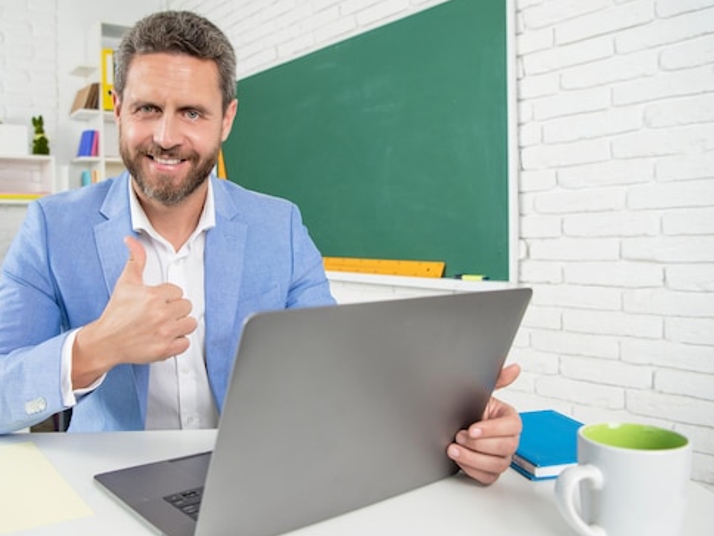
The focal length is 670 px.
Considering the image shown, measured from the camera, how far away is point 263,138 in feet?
11.9

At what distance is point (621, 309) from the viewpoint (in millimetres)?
2093

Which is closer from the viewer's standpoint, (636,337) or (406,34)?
(636,337)

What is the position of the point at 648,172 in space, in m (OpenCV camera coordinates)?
(0.86, -0.28, 2.03)

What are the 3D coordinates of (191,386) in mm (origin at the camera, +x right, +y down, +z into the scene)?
(-357, 254, 1407)

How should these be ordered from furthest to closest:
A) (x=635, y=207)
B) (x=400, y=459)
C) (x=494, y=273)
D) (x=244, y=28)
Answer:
(x=244, y=28) → (x=494, y=273) → (x=635, y=207) → (x=400, y=459)

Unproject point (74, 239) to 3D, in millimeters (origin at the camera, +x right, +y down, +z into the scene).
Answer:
(-585, -58, 1349)

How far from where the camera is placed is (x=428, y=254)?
269 cm

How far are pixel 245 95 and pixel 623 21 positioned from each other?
2.28m

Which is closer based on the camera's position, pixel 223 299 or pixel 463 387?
pixel 463 387

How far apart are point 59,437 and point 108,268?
0.42m

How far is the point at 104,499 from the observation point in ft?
2.60

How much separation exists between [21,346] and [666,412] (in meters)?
1.75

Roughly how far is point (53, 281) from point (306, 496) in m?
0.86

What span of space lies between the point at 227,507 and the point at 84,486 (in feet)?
1.01

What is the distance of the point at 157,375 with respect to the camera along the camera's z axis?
1.38 meters

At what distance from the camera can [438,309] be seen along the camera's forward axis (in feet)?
2.33

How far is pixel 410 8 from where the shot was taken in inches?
110

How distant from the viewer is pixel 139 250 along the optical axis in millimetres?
1005

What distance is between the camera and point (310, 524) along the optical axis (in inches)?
28.6

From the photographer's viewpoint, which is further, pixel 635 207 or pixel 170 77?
pixel 635 207

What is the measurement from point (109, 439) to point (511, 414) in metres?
0.62

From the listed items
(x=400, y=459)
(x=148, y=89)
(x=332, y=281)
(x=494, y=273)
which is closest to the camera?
(x=400, y=459)
